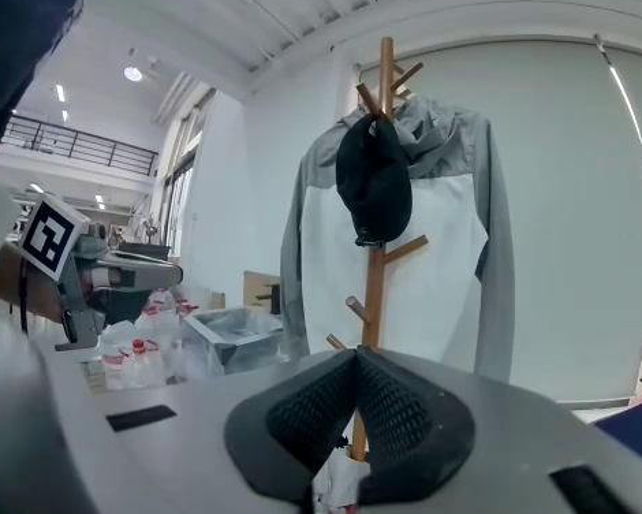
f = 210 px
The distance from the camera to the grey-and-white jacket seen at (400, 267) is 348 mm.
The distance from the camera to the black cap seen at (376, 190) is 285 mm.
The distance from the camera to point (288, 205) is 1256 mm.
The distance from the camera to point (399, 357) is 92 mm.
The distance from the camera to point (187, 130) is 4225 mm.
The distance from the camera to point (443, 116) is 290 mm.
